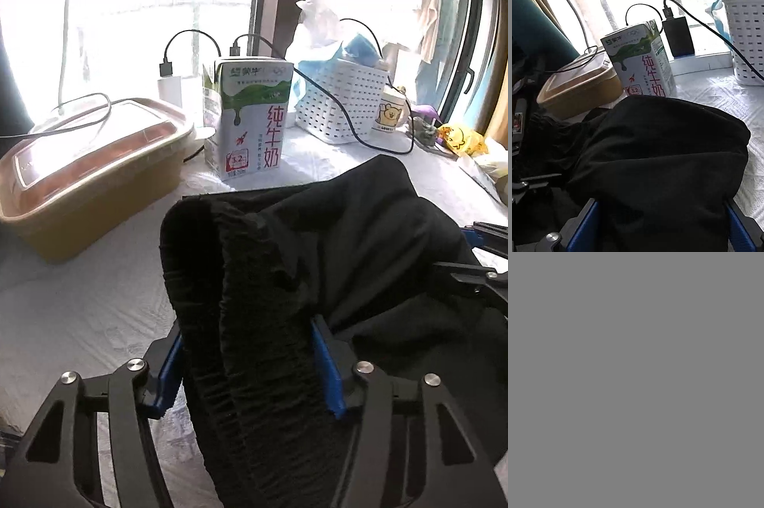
* **which farther point (669, 91) vs point (638, 142):** point (669, 91)
* **3D dist point (669, 91) to the pants at pixel (662, 144):** 13 centimetres
* **straight-line distance point (703, 151) to point (638, 142):** 4 centimetres
